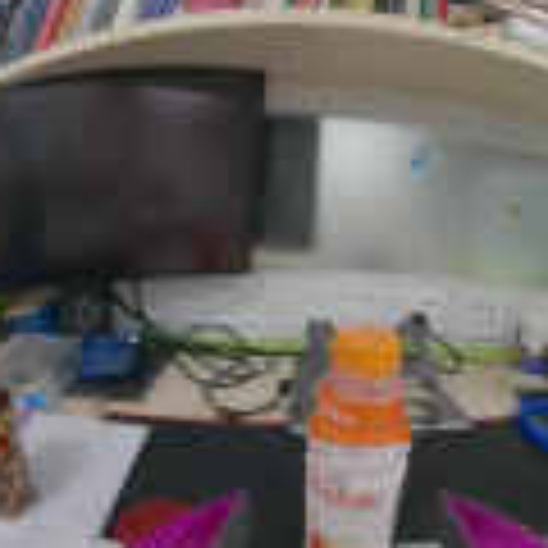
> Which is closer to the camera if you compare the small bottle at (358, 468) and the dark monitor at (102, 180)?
Pretty sure it's the small bottle.
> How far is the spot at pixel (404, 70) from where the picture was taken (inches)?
Around 19.7 in.
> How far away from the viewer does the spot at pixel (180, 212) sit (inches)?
Estimated at 22.7 in.
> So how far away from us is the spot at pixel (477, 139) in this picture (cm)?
Maybe 60.5 cm.
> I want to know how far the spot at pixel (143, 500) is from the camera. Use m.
0.323 m from the camera.
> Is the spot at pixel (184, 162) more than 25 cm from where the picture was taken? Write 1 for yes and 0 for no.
1
